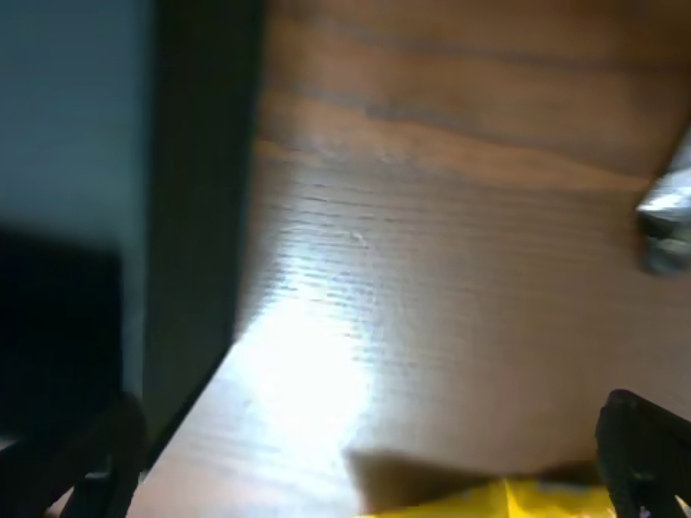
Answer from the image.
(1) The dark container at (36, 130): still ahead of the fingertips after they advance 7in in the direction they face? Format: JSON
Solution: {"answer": false}
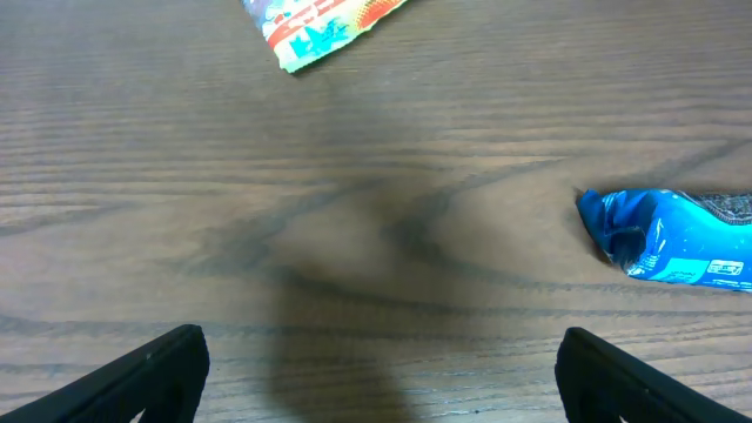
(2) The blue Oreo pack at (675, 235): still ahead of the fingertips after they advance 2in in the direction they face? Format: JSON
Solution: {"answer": true}
